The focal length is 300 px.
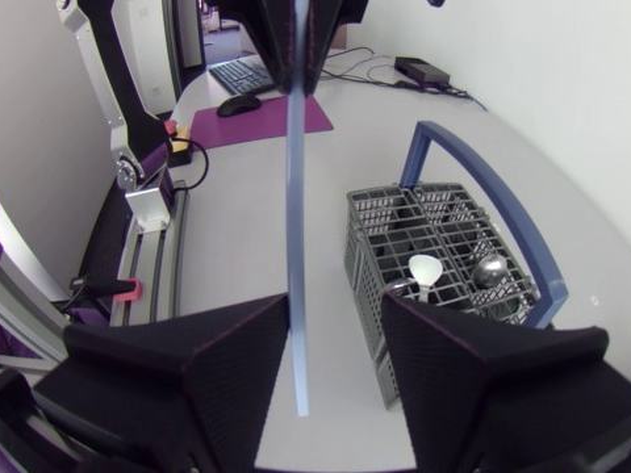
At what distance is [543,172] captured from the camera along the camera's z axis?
0.573m

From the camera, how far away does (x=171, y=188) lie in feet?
1.422

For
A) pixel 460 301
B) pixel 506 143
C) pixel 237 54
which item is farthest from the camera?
pixel 237 54

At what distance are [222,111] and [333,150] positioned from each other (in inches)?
13.48

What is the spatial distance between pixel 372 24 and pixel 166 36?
5.963 feet

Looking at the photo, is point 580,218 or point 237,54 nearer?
point 580,218

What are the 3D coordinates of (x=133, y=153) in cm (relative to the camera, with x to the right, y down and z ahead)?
(-23.5, -10.2, 32.1)

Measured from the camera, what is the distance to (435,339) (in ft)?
0.237

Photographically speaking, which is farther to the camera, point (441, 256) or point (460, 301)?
point (441, 256)

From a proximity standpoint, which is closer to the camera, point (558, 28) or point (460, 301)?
point (460, 301)

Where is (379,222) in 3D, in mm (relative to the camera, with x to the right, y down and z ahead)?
(63, -13, 290)

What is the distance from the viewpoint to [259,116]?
72.3cm

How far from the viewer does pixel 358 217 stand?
0.973 ft

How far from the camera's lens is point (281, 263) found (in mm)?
409

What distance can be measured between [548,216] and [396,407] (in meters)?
0.485

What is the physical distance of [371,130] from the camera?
667mm

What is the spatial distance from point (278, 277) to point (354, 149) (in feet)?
1.136

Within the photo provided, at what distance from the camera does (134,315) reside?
0.992 feet

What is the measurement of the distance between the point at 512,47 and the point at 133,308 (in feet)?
3.549

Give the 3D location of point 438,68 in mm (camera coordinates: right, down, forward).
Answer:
(461, -642, 944)

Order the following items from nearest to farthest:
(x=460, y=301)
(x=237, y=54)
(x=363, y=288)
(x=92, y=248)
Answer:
(x=460, y=301) < (x=363, y=288) < (x=92, y=248) < (x=237, y=54)

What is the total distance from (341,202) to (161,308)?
0.319 metres

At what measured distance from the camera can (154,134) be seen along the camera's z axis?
34.9 centimetres
